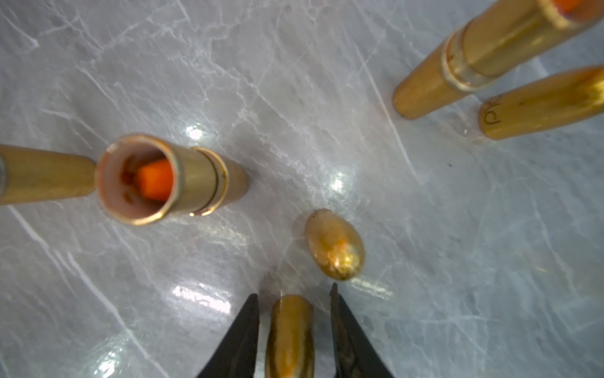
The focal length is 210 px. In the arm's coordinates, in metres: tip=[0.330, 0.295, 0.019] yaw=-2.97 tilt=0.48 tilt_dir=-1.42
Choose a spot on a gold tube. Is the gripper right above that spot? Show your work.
Gold tube: at (47, 174)
Where the gripper would land: (296, 305)
Offset right in the image ≈ -0.091 m
Offset up in the image ≈ 0.053 m
Image right, in the arm's axes = (cos(yaw), sin(yaw)) = (cos(-2.97), sin(-2.97)) = (-0.985, -0.171)
Image up, in the arm's axes = (-sin(yaw), cos(yaw)) = (0.171, -0.985)
Move = offset right × image right + offset up × image up = -0.091 × (-0.985, -0.171) + 0.053 × (0.171, -0.985) = (0.099, -0.037) m
Goal = tip + move = (0.330, 0.295) + (0.099, -0.037) = (0.429, 0.258) m
Length of the move = √(0.099² + (-0.037)²) = 0.106 m
Lined up (within 0.02 m)? 0.106 ≥ 0.02, so no
